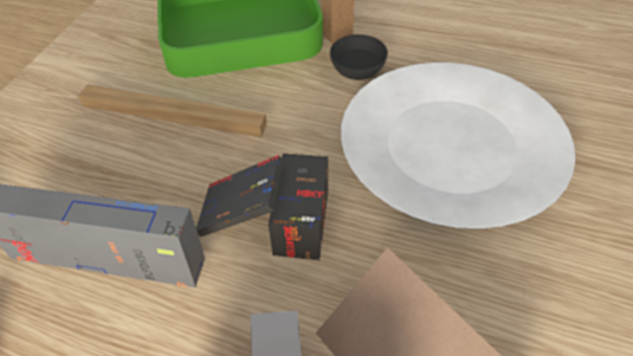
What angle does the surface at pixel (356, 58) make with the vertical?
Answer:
90 deg
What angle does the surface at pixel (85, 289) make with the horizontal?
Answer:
0 deg
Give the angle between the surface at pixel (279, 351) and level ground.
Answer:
2 deg
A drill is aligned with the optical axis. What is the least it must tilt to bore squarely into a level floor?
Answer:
39 deg
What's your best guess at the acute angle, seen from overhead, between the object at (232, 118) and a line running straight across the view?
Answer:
14 deg
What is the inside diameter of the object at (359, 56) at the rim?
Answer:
2.1 inches
